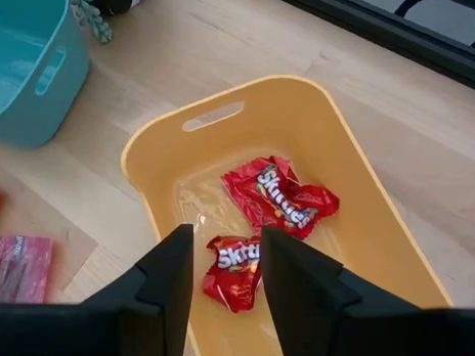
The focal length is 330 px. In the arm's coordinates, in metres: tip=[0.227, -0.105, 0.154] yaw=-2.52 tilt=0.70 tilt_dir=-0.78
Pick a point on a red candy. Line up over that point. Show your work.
Red candy: at (232, 277)
Spot straight below the gripper: (240, 265)
Error right in the image ≈ -0.006 m
Error up in the image ≈ -0.008 m
Image right, in the arm's axes = (cos(yaw), sin(yaw)) = (cos(-2.52), sin(-2.52)) = (-0.813, -0.582)
Image up, in the arm's axes = (-sin(yaw), cos(yaw)) = (0.582, -0.813)
Move = error right · image right + error up · image up = -0.006 · (-0.813, -0.582) + (-0.008) · (0.582, -0.813) = (0.000, 0.010) m
New position = tip + move = (0.227, -0.105) + (0.000, 0.010) = (0.227, -0.095) m
Distance to move = √(0.000² + 0.010²) = 0.010 m
Already lined up (within 0.02 m)? 0.010 < 0.02, so yes
